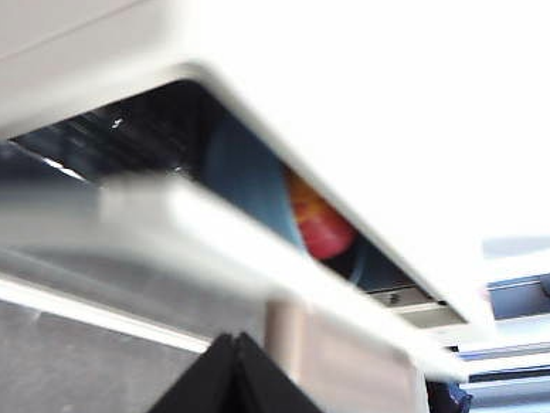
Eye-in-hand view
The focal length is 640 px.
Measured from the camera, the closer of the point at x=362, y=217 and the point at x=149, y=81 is the point at x=149, y=81.
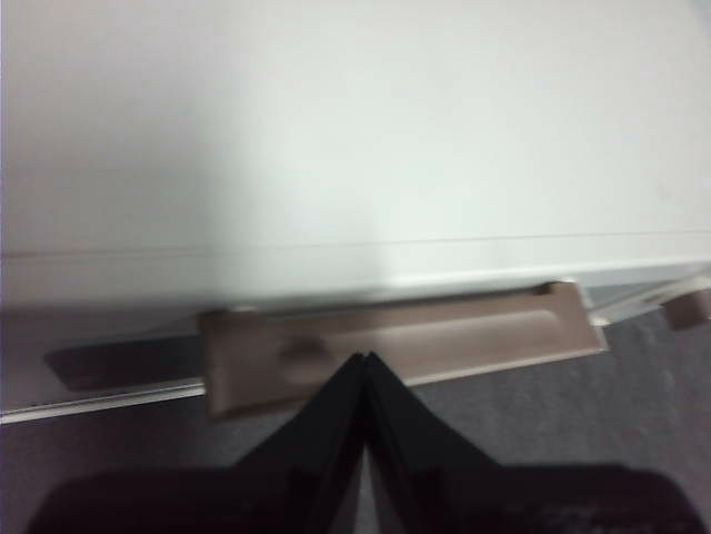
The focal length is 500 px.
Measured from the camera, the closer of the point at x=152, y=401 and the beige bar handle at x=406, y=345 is the beige bar handle at x=406, y=345.
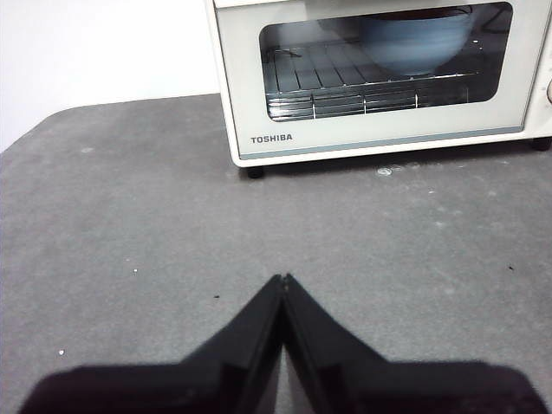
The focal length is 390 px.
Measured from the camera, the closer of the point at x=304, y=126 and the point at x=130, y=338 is the point at x=130, y=338.
